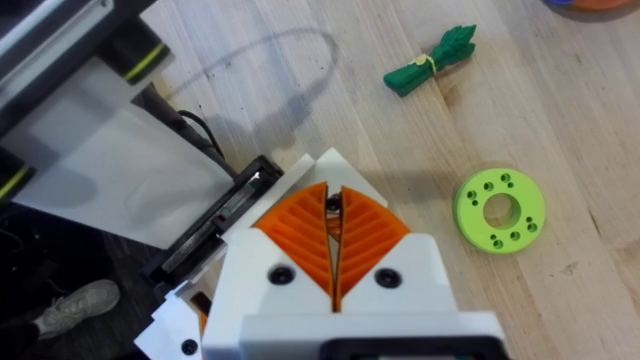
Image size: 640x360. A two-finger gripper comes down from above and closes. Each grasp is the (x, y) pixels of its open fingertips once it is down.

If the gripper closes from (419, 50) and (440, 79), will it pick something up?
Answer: Yes

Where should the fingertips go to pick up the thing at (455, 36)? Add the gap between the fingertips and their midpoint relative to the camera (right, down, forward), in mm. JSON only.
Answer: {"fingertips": [[420, 46], [442, 81]], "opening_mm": 46, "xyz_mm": [116, -121, 398]}

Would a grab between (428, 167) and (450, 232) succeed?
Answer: No

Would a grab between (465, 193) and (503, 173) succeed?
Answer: No

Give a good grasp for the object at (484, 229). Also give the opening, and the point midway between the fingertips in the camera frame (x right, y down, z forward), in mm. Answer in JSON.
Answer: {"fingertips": [[495, 205], [506, 160]], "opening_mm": 50, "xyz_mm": [191, 8, 395]}

